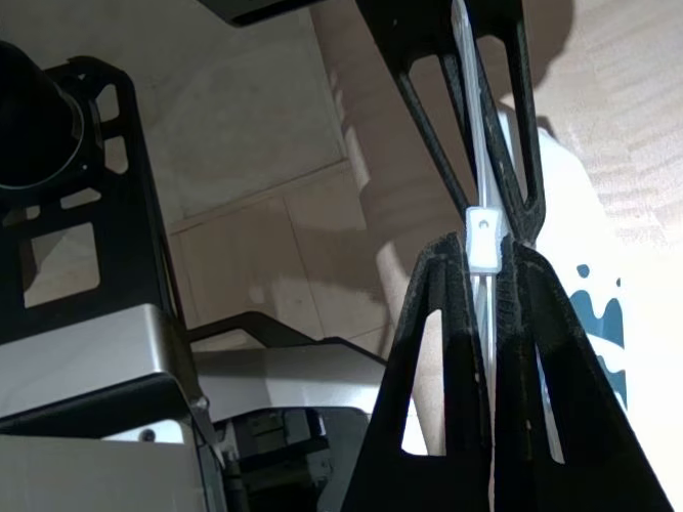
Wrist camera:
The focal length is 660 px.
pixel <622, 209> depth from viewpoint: 28.7 cm
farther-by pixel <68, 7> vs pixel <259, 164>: 25.7 cm
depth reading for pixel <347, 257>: 110.9 cm
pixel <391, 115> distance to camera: 33.4 cm
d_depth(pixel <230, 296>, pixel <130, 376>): 68.6 cm
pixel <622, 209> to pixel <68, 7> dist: 146.6 cm
